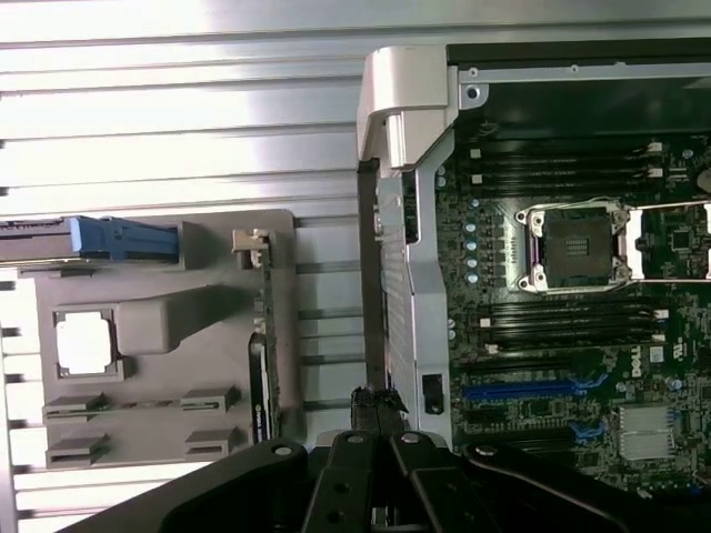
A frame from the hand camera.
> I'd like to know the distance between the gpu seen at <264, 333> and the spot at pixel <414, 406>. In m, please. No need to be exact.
~0.12 metres
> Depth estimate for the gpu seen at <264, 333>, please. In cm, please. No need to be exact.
~29 centimetres
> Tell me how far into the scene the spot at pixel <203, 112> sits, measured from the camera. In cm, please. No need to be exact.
~36 centimetres
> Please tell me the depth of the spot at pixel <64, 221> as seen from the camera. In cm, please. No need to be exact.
~21 centimetres
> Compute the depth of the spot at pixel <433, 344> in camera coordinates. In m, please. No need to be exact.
~0.21 metres
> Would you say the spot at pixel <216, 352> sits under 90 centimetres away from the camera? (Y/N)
Y
